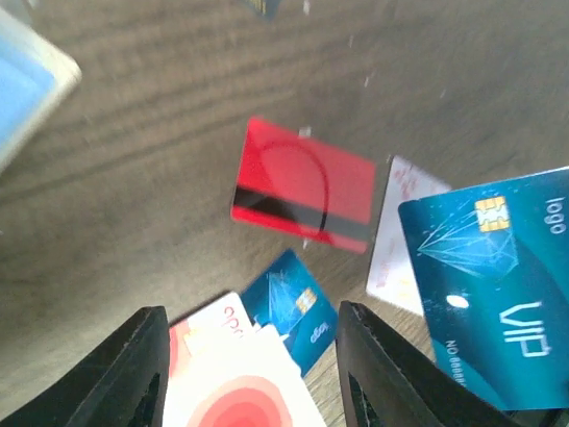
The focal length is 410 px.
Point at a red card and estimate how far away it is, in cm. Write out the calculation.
Location: (305, 187)
Opposite edges: (295, 233), (319, 141)
Apparent size = √((319 - 295)² + (233 - 141)²) = 95 px
Actual size ≈ 5.4 cm
Depth = focal length · actual size / apparent size = 410 · 5.4 / 95 = 23.3 cm
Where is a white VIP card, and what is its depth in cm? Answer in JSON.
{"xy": [391, 281], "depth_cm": 23.5}
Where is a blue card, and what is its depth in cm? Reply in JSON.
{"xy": [285, 297], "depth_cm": 20.3}
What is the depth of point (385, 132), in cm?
25.3
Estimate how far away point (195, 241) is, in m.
0.188
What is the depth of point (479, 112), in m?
0.301
